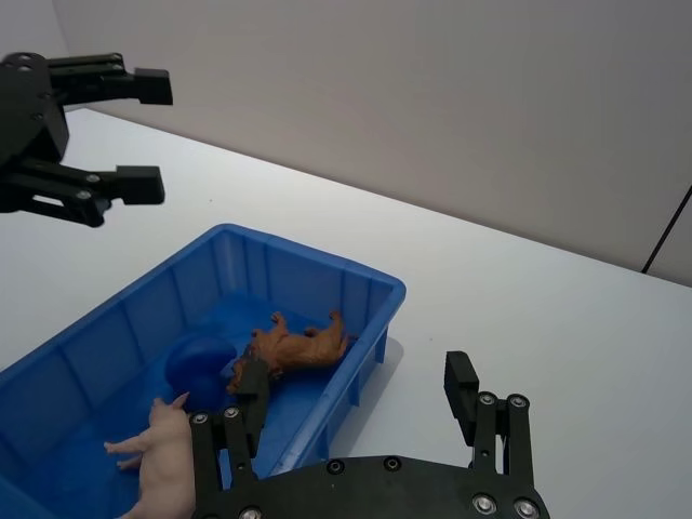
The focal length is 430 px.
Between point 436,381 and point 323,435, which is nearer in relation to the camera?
point 323,435

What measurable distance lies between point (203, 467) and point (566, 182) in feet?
1.54

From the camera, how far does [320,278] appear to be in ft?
1.14

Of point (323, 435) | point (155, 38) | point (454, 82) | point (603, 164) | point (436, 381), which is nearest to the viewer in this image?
point (323, 435)

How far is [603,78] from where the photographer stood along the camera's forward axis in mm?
405

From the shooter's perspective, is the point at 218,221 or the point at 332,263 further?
the point at 218,221

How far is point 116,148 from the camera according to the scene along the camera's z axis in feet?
2.25

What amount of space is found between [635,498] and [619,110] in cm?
34.0

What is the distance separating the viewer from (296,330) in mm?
369

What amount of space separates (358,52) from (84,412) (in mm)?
465

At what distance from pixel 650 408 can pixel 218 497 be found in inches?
13.66

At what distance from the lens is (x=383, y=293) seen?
326 millimetres

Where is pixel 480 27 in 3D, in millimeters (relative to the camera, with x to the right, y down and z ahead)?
(141, -240, 437)

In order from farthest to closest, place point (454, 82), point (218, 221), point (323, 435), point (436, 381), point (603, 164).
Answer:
point (218, 221)
point (454, 82)
point (603, 164)
point (436, 381)
point (323, 435)

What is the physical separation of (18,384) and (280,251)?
0.629 feet

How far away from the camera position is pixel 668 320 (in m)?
0.41

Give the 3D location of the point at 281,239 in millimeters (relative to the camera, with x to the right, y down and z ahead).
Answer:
(-53, -17, 361)

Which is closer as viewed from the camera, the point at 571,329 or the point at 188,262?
the point at 188,262

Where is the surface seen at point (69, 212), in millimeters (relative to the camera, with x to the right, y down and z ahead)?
(-117, -20, 181)

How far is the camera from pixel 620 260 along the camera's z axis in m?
0.48

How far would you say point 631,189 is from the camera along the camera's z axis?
0.44 metres

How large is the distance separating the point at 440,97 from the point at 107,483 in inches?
18.77

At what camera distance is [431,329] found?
0.38 m
